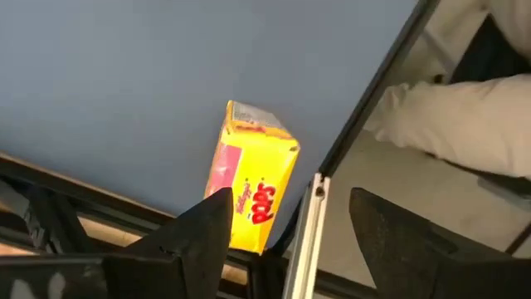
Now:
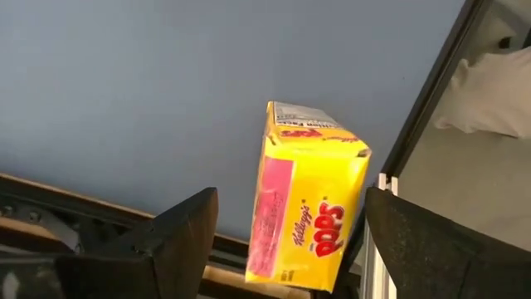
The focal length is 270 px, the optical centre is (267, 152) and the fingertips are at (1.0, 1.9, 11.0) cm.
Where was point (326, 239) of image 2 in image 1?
[260, 211]
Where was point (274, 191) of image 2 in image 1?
[225, 169]
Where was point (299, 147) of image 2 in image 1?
[248, 138]
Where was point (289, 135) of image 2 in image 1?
[241, 129]
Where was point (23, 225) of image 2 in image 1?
out of view
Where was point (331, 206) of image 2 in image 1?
[266, 185]
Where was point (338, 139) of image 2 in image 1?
[277, 137]
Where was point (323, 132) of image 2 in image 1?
[267, 130]
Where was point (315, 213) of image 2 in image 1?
[254, 189]
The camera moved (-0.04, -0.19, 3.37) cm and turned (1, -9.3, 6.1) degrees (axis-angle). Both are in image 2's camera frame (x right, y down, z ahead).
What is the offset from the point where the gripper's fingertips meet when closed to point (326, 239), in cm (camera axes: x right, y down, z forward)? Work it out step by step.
In image 1: (260, 211)
Lens distortion: small
Without the rotation = (260, 211) rotated by (-1, 9.3, -6.1) degrees = (311, 215)
Shift in y = 215 - 239 = -24 px
Pixels from centre = 215 - 152 = 63 px
Depth = (focal length · move down - pixels from centre · move ahead) / shift = (270 · (-0.19) - 63 · 3.37) / (-24) = (-51.3 - 212.31) / (-24) = -263.61 / (-24) = 11.0 cm
Right of the camera = (x - centre x) · depth / focal length = (326 - 267) · 11.0 / 270 = 2.4 cm
Down from the camera = (y - centre y) · depth / focal length = (239 - 152) · 11.0 / 270 = 3.5 cm
From the fingertips = (right, down, depth) - fingertips = (2.4, 3.5, 11.0) - (1.0, 1.9, 11.0) = (1.4, 1.6, 0.0) cm
Between the fingers? maybe
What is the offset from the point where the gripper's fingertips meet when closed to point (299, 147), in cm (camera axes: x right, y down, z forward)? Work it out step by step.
In image 1: (248, 138)
Lens distortion: small
Without the rotation = (248, 138) rotated by (-1, 9.3, -6.1) degrees = (291, 142)
Shift in x = 291 - 299 = -8 px, too small to triangulate
Depth ≈ 9.7 cm
Right of the camera = (x - centre x) · depth / focal length = (299 - 267) · 9.7 / 270 = 1.1 cm
Down from the camera = (y - centre y) · depth / focal length = (147 - 152) · 9.7 / 270 = -0.2 cm
From the fingertips = (right, down, depth) - fingertips = (1.1, -0.2, 9.7) - (1.0, 1.9, 11.0) = (0.1, -2.1, -1.3) cm
Between the fingers? no
